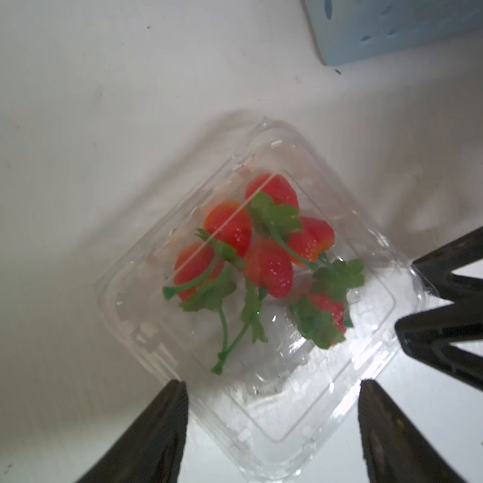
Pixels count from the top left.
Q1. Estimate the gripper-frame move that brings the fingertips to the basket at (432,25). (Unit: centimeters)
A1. right by 8.3; up by 11.8; forward by 11.1

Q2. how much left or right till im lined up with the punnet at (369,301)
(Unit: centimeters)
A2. right by 5.0

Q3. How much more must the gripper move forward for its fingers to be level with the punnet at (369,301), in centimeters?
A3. 5.0

